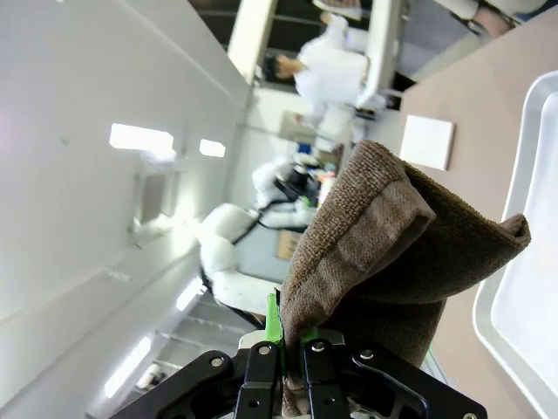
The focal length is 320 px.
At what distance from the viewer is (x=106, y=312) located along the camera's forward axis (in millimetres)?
2497

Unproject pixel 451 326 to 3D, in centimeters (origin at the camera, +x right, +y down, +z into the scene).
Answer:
(29.7, 19.0, 47.1)

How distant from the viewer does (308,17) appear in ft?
16.45

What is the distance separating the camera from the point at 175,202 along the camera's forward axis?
3549mm

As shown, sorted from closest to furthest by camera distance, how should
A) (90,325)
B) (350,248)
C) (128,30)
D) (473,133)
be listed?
1. (350,248)
2. (473,133)
3. (128,30)
4. (90,325)

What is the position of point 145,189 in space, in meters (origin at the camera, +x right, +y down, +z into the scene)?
(-1.266, -0.245, 2.848)

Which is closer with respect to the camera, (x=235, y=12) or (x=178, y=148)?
(x=178, y=148)

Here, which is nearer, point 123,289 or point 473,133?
point 473,133

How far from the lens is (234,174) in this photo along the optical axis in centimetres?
551.6

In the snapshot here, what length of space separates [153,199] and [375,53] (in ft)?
7.94

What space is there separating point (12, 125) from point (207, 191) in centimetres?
329.0

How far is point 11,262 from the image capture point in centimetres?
138.0

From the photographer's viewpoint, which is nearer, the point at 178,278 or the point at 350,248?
the point at 350,248

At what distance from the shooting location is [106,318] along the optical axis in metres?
2.50

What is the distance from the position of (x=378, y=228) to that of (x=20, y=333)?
2286 millimetres

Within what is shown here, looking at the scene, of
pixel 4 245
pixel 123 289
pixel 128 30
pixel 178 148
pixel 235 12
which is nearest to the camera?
pixel 4 245

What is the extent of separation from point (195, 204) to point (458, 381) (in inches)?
159.23

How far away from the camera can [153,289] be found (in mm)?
3397

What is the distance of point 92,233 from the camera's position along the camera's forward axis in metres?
2.18

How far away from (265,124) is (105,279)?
12.813 ft

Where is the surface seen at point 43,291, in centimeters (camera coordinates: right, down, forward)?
(-157.1, 50.9, 167.6)

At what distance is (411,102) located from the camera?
3.005ft

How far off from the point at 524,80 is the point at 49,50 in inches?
82.06
